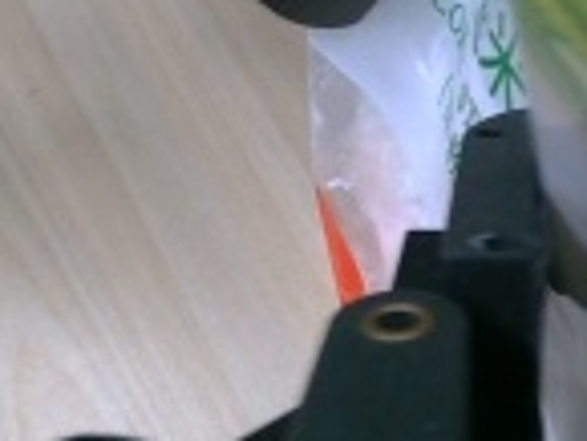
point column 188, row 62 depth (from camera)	0.264 m
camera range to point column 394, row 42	0.140 m
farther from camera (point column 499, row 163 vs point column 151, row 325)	point column 151, row 325
